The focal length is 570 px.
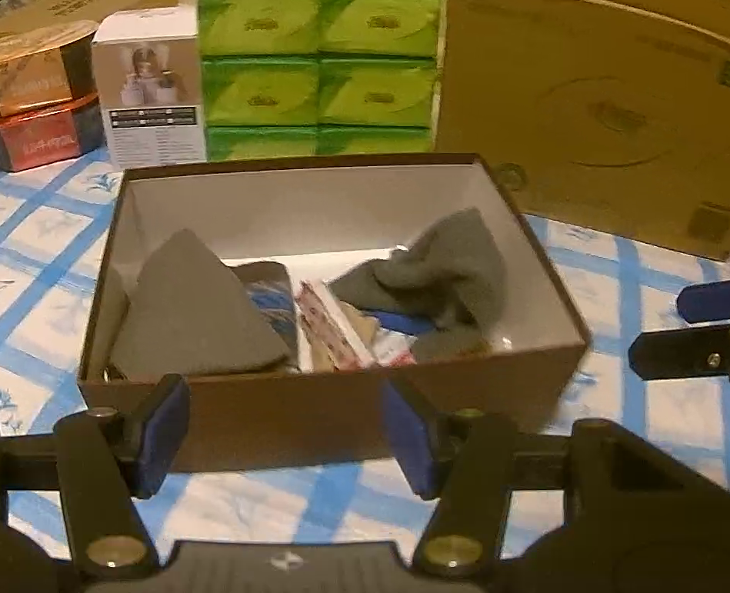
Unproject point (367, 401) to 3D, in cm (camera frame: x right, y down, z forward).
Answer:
(0.2, 6.8, 36.8)

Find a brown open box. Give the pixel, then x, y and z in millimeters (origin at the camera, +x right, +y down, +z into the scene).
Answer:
(319, 413), at (-28, 76, 369)

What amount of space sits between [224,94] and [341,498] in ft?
1.433

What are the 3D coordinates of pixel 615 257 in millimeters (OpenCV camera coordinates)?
(291, -40, 622)

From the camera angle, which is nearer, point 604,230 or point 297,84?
point 297,84

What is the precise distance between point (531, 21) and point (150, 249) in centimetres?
44.9

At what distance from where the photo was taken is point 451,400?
0.387 metres

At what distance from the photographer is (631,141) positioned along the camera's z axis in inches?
22.25

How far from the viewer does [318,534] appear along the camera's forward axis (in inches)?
15.07

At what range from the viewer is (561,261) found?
61.0 cm

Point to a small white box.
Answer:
[150, 90]

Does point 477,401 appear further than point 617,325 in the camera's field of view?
No

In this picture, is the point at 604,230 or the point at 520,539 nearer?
the point at 520,539

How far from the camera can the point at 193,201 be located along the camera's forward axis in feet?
1.695

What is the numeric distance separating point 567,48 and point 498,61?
0.077 meters

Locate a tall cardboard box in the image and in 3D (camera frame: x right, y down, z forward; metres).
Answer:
(627, 67), at (0.275, -0.223, 0.509)

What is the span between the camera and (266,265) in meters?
0.537

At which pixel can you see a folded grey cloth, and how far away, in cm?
(196, 313), 42.1 cm

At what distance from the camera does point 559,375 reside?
39.6 cm

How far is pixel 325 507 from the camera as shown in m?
0.400

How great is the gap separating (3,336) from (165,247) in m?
0.189

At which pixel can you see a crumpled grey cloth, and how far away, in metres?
(450, 267), 0.440 metres
